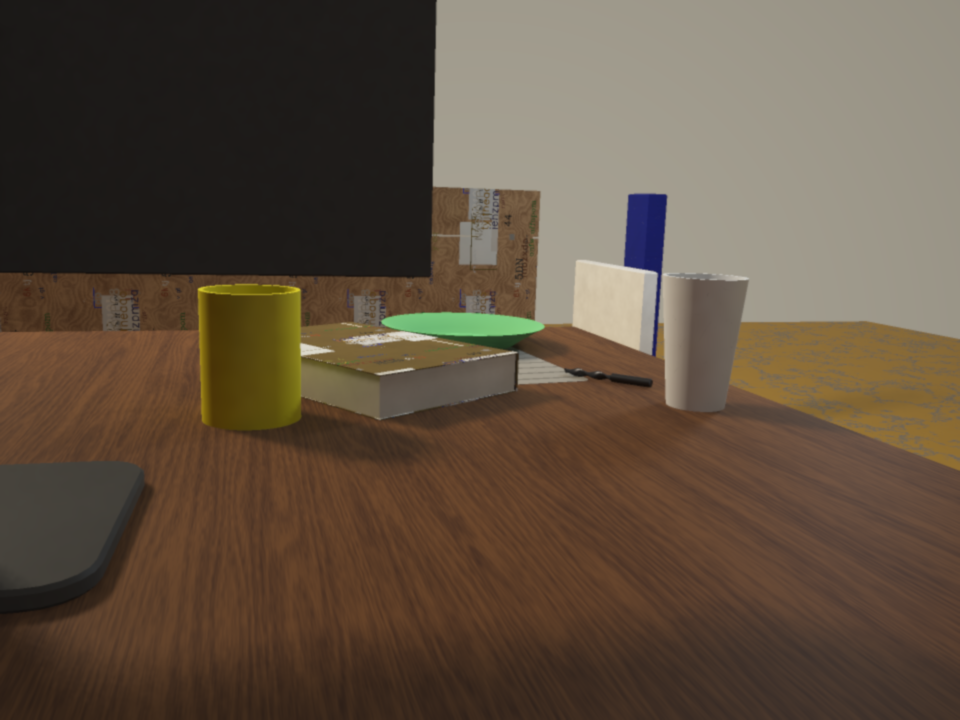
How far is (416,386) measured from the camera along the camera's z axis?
2.137 ft

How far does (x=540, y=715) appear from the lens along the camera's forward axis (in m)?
0.268

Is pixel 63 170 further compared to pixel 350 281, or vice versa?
pixel 350 281

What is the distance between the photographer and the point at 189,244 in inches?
15.22

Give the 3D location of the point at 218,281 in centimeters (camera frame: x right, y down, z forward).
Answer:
(-38.6, -11.6, 121.6)

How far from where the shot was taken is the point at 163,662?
29.1cm

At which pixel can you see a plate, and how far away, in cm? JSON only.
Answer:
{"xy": [467, 327], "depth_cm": 105.9}

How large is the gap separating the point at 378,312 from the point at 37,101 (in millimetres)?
931

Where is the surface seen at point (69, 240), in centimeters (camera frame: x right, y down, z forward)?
(-18.7, -5.4, 37.4)

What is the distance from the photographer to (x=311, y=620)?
32.4 cm

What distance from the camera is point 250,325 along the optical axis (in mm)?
575

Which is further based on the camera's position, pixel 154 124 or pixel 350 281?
pixel 350 281

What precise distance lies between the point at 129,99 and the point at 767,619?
1.167 ft

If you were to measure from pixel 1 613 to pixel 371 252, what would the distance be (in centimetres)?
22.0

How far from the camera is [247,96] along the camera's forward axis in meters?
0.381

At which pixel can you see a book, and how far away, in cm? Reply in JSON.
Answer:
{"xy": [398, 370], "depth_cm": 63.8}

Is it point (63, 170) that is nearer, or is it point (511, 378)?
point (63, 170)

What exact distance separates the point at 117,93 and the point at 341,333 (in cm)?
45.3

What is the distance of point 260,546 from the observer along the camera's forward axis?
391 millimetres
